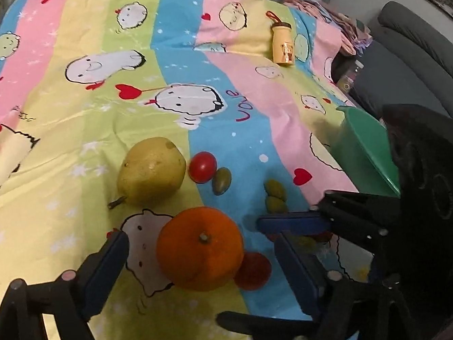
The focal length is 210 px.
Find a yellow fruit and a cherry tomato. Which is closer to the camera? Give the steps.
Yellow fruit: pixel (152, 173), depth: about 16.0 cm
Cherry tomato: pixel (202, 167), depth: about 21.0 cm
Comparison: 16.0 < 21.0
Closer: yellow fruit
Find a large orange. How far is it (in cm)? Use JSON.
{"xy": [200, 245], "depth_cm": 12.7}
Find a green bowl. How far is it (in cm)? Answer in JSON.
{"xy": [360, 148], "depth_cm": 20.6}
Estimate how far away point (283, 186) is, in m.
0.225
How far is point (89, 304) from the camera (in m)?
0.060
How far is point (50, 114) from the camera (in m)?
0.229
